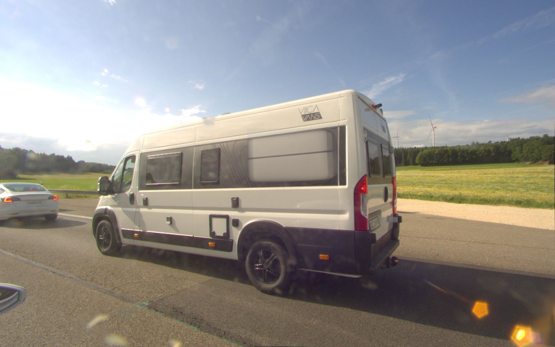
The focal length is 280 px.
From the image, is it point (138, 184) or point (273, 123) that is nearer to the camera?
point (273, 123)

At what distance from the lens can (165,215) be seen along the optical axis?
482 centimetres

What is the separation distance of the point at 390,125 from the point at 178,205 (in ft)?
12.2

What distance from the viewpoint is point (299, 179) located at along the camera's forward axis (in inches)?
137

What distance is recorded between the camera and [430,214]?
12832 mm

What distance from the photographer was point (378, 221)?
143 inches

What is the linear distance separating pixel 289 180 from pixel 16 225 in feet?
35.6

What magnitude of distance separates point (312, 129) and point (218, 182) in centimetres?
165

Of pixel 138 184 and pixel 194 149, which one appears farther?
pixel 138 184

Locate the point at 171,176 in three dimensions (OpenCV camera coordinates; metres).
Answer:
(-2.10, -0.05, 5.62)

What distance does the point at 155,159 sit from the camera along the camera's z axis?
5.27 metres

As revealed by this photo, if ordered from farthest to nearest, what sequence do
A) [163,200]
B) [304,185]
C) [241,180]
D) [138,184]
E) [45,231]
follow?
[45,231], [138,184], [163,200], [241,180], [304,185]

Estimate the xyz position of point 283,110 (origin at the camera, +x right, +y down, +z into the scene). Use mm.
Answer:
(74, -866, 3770)

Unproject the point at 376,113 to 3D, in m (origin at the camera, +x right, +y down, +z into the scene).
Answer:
(1.35, -0.86, 3.91)

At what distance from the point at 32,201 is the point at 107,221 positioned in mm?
6722

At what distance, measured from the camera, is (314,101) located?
3.55m

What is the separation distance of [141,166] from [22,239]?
4875 millimetres

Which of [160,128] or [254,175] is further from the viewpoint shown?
[160,128]

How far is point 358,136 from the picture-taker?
3193mm

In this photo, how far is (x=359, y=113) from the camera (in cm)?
323

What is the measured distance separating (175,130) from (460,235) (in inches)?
308

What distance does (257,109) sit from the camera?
3988mm

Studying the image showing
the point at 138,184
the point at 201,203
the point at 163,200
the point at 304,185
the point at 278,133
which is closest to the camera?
the point at 304,185
